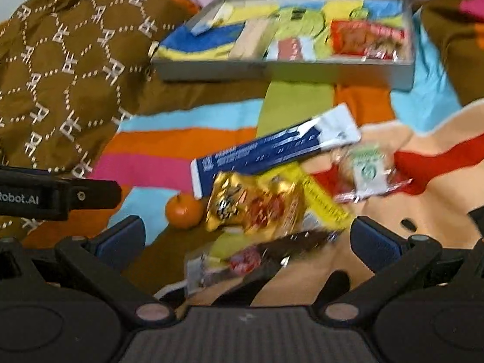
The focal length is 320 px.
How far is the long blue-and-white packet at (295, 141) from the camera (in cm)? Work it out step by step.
Physical span: about 17.5 cm
Edges: (192, 179), (354, 121)
Apparent span = sqrt((354 - 192)^2 + (179 - 121)^2) = 172 px
Distance from the camera = focal length * physical span / apparent span = 320 * 17.5 / 172 = 32.6 cm
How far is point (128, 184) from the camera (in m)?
0.338
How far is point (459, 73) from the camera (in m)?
0.288
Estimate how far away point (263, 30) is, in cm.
43.6
